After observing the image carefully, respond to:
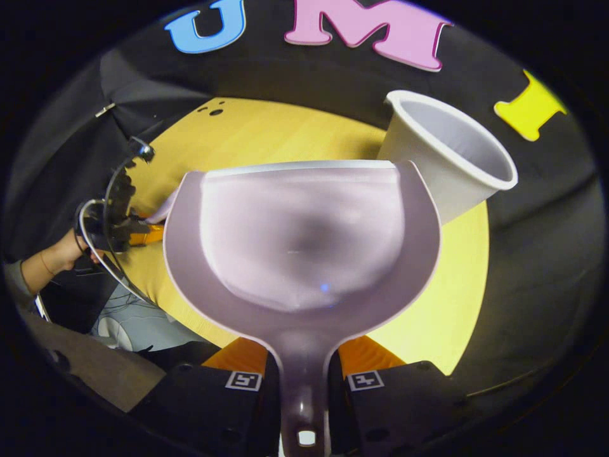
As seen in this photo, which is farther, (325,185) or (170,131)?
(170,131)

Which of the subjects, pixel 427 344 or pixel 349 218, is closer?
pixel 349 218

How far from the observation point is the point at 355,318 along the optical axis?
12.1cm

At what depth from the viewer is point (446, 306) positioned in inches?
11.29

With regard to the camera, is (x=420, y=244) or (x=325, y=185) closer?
(x=420, y=244)

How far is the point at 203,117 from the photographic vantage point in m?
0.54

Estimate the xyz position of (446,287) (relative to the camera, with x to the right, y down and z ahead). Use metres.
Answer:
(0.272, 0.126, 0.304)

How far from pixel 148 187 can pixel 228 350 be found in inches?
19.90

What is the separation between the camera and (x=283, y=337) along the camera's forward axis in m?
0.11

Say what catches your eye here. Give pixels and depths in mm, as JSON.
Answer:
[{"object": "white ribbed garbage bin", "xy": [451, 164], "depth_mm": 164}, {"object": "glossy lilac plastic dustpan", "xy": [302, 241], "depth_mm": 167}]

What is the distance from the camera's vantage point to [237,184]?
7.02 inches

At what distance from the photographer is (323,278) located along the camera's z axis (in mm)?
155

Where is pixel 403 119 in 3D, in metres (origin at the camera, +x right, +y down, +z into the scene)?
(0.112, -0.141, 0.178)

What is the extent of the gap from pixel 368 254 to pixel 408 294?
0.05 meters

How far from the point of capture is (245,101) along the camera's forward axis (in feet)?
1.94

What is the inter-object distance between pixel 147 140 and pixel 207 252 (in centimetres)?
98.1

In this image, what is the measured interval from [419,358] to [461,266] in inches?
8.92

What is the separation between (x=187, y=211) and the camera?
159mm
